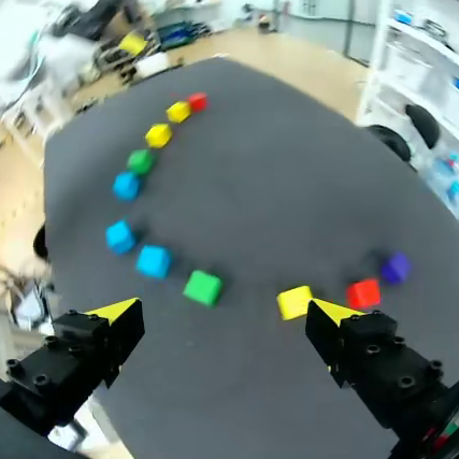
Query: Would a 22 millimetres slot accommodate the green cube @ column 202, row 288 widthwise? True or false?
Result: False
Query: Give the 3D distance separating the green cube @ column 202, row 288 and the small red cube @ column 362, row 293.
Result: 190 millimetres
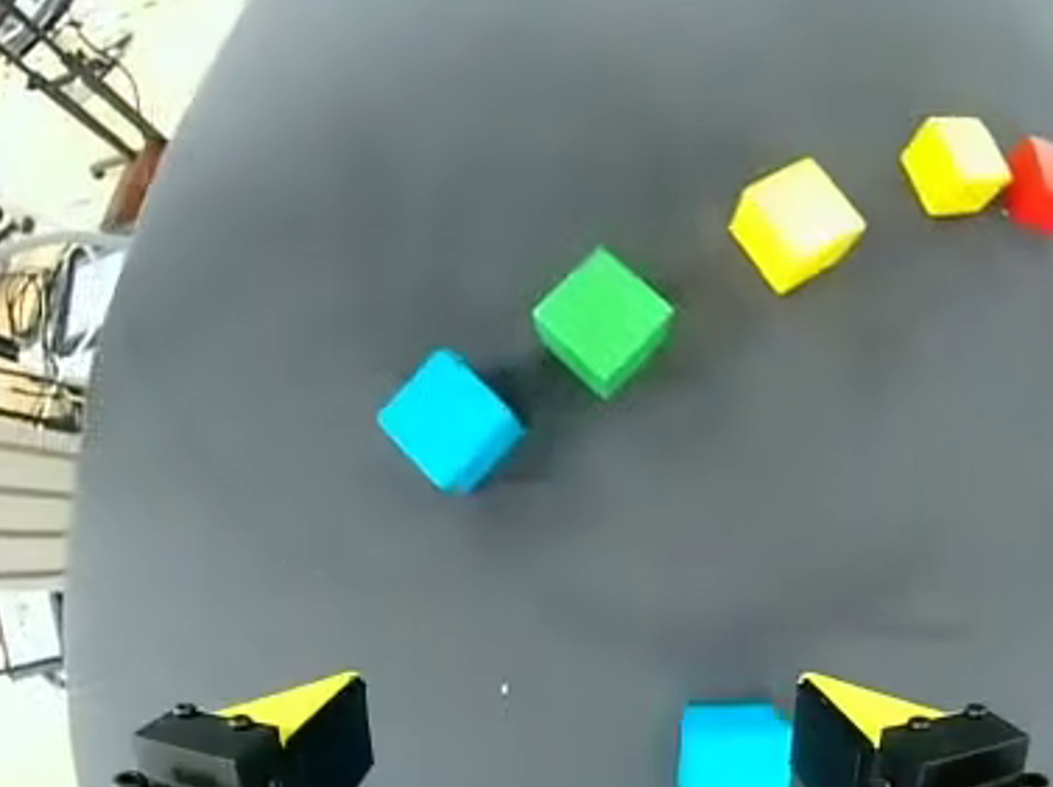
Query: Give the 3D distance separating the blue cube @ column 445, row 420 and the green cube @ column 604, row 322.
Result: 53 millimetres
